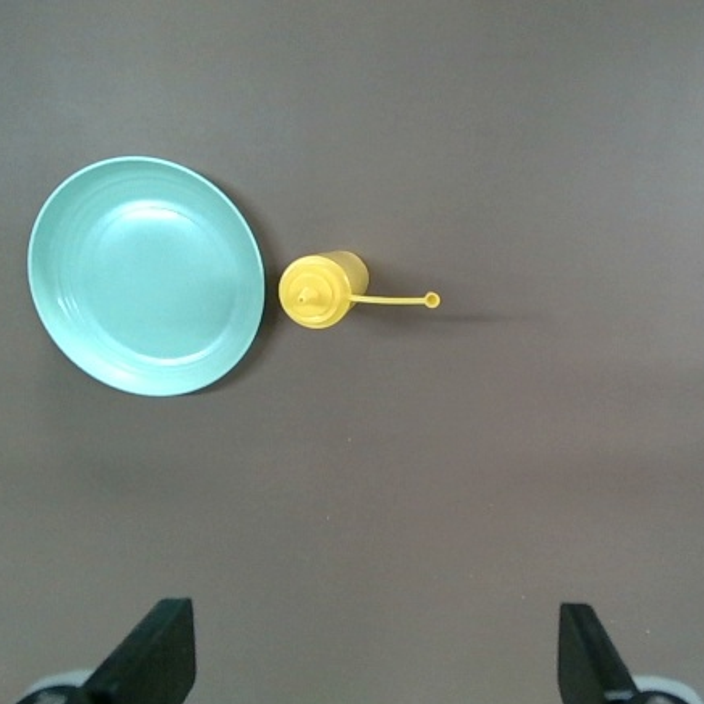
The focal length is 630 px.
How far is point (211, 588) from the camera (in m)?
0.622
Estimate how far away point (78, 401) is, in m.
0.574
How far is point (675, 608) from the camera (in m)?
0.628
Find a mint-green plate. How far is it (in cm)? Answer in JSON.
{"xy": [145, 261], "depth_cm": 53.7}
